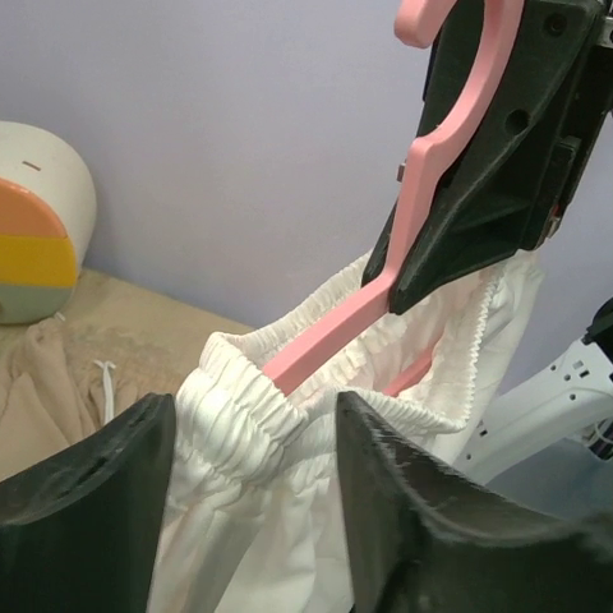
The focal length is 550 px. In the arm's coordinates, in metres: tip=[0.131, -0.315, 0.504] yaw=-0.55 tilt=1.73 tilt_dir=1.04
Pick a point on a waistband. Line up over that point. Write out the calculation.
Waistband: pixel (243, 415)
Spot straight below the gripper: (246, 456)
Gap right in the picture: about -0.003 m
Gap up in the picture: about 0.009 m
Picture right, in the arm's axes = (cos(yaw), sin(yaw)) = (cos(-0.55), sin(-0.55)) = (0.853, -0.523)
Picture up, in the arm's axes = (-sin(yaw), cos(yaw)) = (0.523, 0.853)
Move = gap right * picture right + gap up * picture up = -0.003 * (0.853, -0.523) + 0.009 * (0.523, 0.853) = (0.002, 0.009) m
Goal = tip + move = (0.131, -0.315) + (0.002, 0.009) = (0.133, -0.306) m
Distance to move = sqrt(0.002^2 + 0.009^2) = 0.009 m
Lined up before moving (within 0.02 m)? 0.009 < 0.02, so yes
